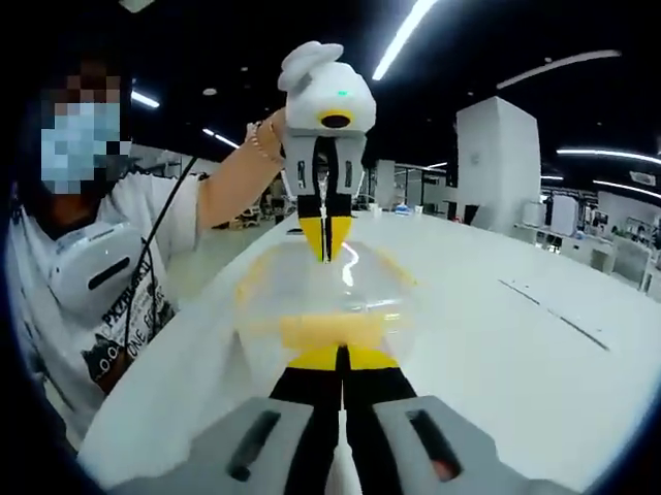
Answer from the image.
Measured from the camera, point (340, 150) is 19.5 cm away.
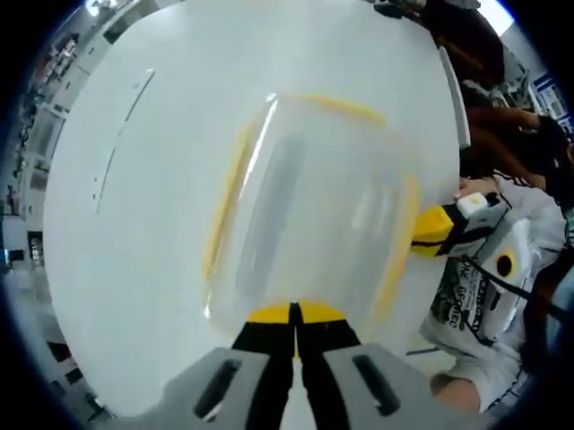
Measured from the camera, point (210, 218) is 19.2 cm away.
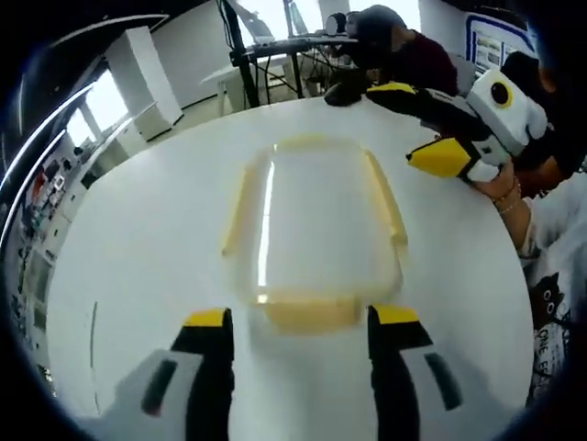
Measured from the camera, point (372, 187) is 18.4 cm away.
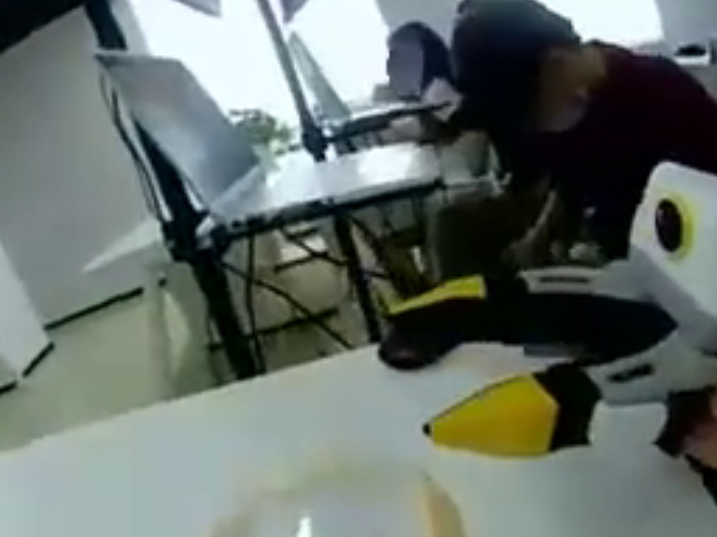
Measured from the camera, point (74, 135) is 420.1 cm away.
